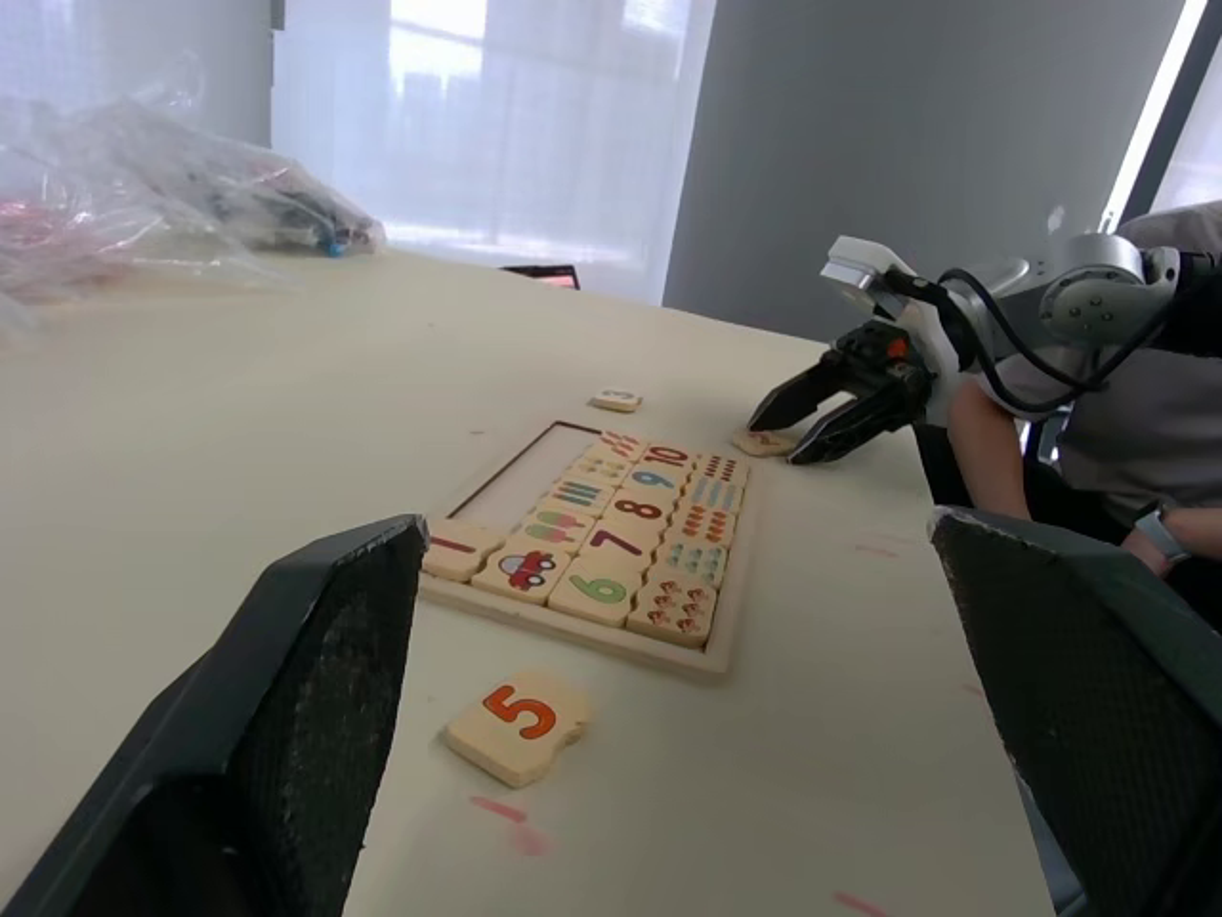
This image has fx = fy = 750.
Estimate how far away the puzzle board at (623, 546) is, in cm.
31.5
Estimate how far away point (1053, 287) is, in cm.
42.1
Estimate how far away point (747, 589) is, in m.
0.306
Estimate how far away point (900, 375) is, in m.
0.451
